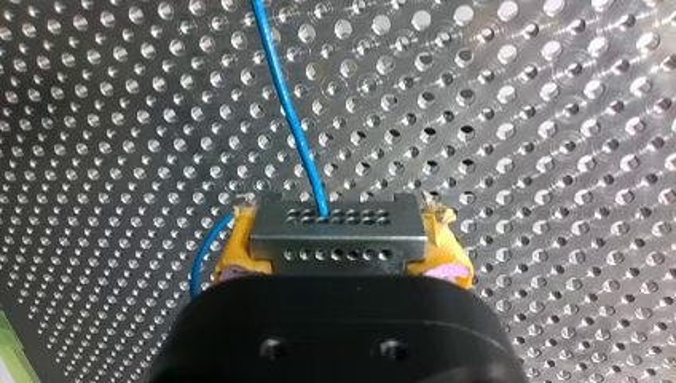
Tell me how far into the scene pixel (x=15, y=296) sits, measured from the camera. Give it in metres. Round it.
0.45 metres
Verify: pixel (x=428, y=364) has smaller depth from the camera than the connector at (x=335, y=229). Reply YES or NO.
YES
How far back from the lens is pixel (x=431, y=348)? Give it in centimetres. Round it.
7 centimetres
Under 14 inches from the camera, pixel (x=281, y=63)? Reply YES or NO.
YES
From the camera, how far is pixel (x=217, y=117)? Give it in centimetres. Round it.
29 centimetres
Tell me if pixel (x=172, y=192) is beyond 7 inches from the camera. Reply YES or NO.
YES
